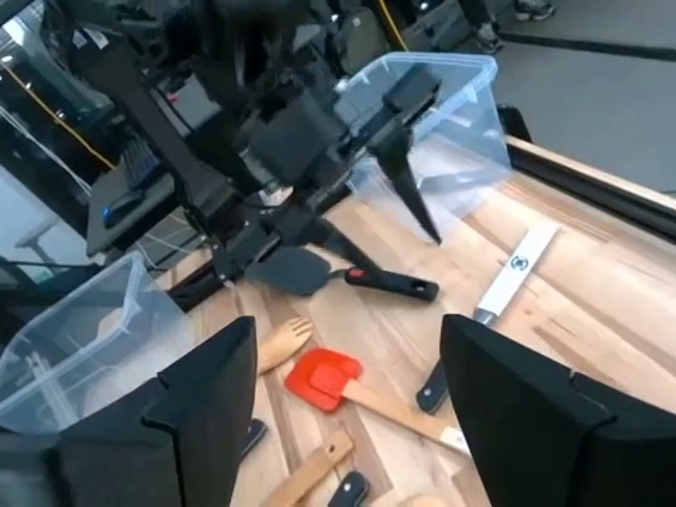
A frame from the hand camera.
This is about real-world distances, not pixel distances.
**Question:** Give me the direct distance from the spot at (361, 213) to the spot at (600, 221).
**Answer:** 32.9cm.

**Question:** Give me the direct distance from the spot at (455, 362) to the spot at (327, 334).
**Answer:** 46.7cm.

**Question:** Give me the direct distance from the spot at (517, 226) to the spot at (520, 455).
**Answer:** 48.6cm.

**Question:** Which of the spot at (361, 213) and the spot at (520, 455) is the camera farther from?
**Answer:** The spot at (361, 213).

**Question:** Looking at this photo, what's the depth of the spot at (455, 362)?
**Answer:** 9.8cm.

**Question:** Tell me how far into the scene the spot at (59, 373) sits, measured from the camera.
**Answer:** 53.1cm.

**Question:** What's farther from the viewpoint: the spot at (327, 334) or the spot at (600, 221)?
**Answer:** The spot at (327, 334).

